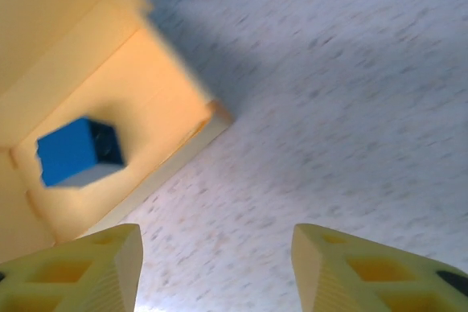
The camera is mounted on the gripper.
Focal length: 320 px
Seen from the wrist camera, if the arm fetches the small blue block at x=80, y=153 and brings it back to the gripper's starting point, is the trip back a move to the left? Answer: No.
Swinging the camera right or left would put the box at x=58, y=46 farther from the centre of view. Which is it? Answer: Right.
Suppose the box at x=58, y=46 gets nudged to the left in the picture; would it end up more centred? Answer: No.
